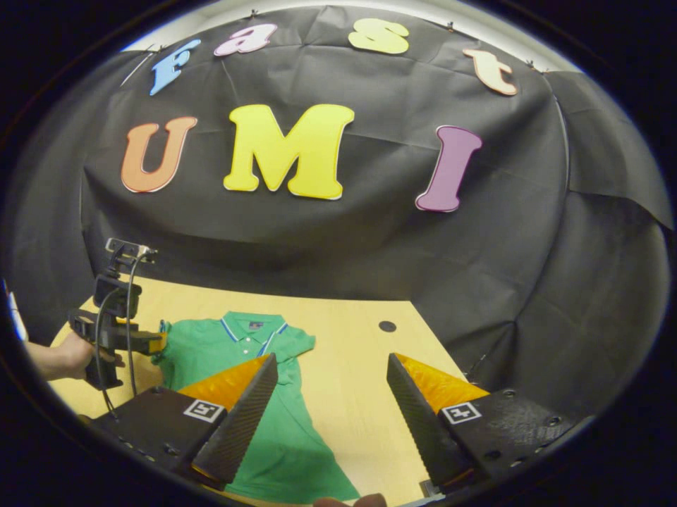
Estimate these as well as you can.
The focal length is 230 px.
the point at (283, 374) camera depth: 381 millimetres
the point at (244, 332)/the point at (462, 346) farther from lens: The point at (462, 346)
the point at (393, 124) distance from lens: 528 millimetres
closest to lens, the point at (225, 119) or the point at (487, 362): The point at (225, 119)
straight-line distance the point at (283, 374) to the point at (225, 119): 771 millimetres
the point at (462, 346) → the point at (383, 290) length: 410 millimetres
